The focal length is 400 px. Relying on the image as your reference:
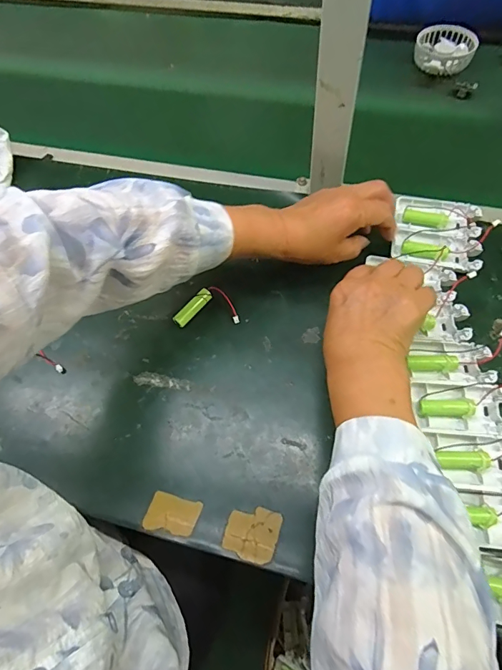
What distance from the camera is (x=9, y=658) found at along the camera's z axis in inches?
7.64

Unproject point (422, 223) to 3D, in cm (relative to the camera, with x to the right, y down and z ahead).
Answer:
(19.9, -12.9, 46.9)

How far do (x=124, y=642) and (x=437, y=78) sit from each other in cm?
79.8

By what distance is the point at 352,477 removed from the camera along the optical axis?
26.0 centimetres

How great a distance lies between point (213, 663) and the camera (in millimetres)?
426

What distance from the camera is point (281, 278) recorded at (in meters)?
0.46

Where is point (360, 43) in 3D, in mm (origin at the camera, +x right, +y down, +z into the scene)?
(94, -250, 346)

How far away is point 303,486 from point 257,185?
0.37 metres

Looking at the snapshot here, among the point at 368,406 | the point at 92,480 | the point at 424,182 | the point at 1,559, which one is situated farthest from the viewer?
the point at 424,182

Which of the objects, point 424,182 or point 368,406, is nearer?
point 368,406

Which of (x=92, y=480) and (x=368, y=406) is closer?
(x=368, y=406)

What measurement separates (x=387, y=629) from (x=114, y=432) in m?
0.29

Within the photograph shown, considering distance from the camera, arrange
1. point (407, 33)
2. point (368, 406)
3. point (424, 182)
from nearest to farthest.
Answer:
point (368, 406)
point (424, 182)
point (407, 33)

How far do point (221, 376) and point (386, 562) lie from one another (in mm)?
237

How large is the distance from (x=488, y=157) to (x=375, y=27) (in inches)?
11.99

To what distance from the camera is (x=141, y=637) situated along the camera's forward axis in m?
0.29

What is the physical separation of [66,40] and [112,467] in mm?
751

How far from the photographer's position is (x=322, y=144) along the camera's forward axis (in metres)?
0.43

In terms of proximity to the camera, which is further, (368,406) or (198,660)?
(198,660)

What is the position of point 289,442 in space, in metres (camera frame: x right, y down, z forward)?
(0.037, 0.101, 0.379)

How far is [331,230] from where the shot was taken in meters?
0.39

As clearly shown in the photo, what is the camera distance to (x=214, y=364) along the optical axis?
16.54 inches

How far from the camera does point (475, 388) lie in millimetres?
377
